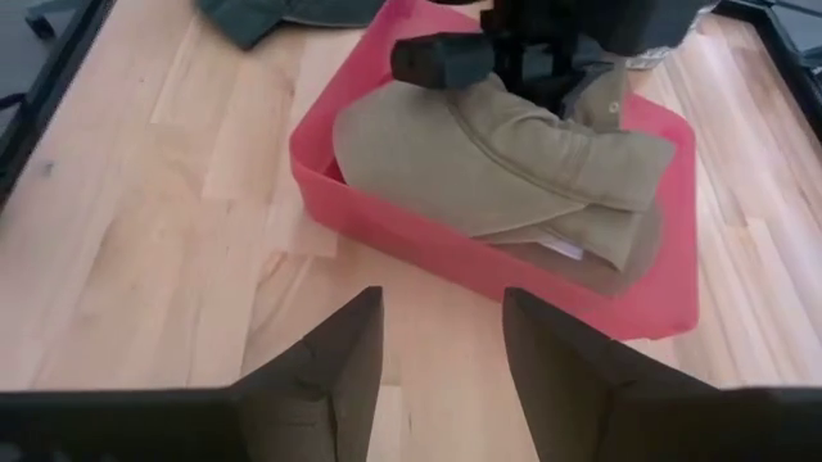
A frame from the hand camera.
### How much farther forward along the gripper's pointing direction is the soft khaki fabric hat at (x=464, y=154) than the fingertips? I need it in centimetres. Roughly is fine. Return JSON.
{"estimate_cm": 14}

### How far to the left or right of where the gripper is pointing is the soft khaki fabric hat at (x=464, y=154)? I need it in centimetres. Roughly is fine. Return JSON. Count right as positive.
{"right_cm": 2}

